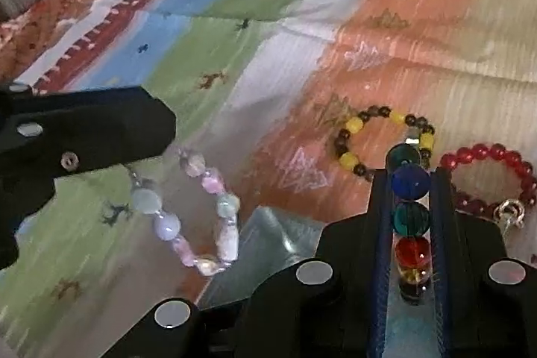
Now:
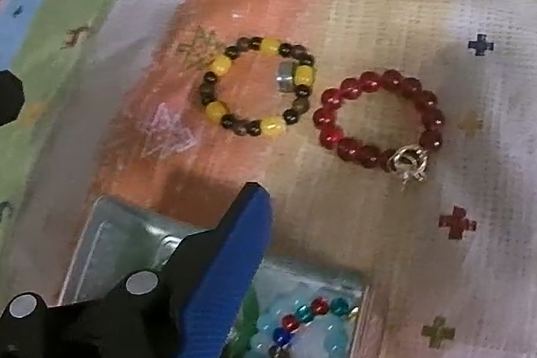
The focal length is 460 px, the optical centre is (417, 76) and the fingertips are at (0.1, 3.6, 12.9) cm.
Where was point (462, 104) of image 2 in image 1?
out of view
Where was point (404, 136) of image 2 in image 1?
[506, 194]
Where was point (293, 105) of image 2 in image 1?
[417, 163]
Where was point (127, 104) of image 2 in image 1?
[267, 145]
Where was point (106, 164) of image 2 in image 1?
[243, 189]
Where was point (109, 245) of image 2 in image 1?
[252, 252]
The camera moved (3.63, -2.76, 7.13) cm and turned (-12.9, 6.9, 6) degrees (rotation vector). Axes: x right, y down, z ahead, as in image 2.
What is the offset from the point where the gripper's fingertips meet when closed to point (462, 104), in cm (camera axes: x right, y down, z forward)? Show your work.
Same point in image 1: out of view, so can't triangulate
Estimated depth ≈ 26.5 cm
Right of the camera = (x - centre x) · depth / focal length = (462 - 417) · 26.5 / 460 = 2.6 cm
Down from the camera = (y - centre y) · depth / focal length = (104 - 76) · 26.5 / 460 = 1.6 cm
Offset = (right, down, depth) - fingertips = (2.6, 1.6, 26.5) - (0.1, 3.6, 12.9) = (2.5, -2.0, 13.6) cm
Would closing now pinch that exact spot? no
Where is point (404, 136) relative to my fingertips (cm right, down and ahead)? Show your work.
Same point in image 1: (506, 194)
Lens distortion: too large to triangulate
Estimated depth ≈ 25.8 cm
Right of the camera = (x - centre x) · depth / focal length = (404 - 417) · 25.8 / 460 = -0.7 cm
Down from the camera = (y - centre y) · depth / focal length = (136 - 76) · 25.8 / 460 = 3.4 cm
Offset = (right, down, depth) - fingertips = (-0.7, 3.4, 25.8) - (0.1, 3.6, 12.9) = (-0.8, -0.2, 12.9) cm
Would closing now pinch that exact spot? no
